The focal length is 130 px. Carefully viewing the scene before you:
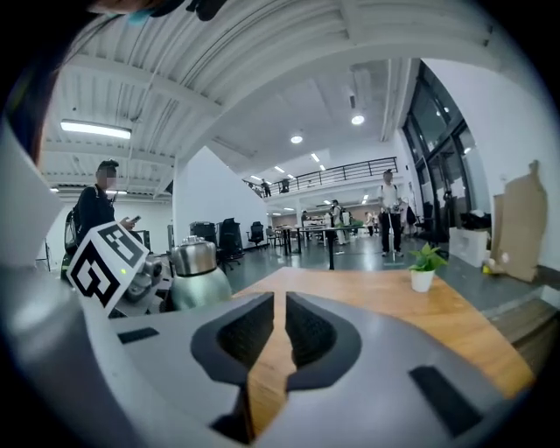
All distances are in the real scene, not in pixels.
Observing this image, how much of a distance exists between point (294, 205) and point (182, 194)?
163.19 inches

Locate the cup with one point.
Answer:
(197, 284)

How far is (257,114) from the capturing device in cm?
245.0

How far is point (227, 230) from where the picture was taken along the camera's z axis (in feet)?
9.36

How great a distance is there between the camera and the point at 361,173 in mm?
4673

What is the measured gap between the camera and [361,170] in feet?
15.28

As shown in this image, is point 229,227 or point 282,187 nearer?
point 229,227

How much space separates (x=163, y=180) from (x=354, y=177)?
6.45m

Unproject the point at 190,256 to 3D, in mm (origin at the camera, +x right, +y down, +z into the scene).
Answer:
(-92, 31, 116)

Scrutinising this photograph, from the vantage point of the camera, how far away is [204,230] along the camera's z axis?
8.055 ft

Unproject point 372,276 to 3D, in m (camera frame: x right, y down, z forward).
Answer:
(0.506, 0.285, 0.623)

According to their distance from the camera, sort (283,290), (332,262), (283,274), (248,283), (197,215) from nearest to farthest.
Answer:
(283,290) → (283,274) → (332,262) → (248,283) → (197,215)

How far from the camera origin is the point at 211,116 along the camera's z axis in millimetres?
1370

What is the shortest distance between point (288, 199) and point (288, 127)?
2.90 metres

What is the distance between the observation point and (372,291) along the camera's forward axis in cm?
48.0

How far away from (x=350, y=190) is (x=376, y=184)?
1113 millimetres

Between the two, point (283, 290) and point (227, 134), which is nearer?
point (283, 290)

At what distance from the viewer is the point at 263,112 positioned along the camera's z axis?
243.2cm
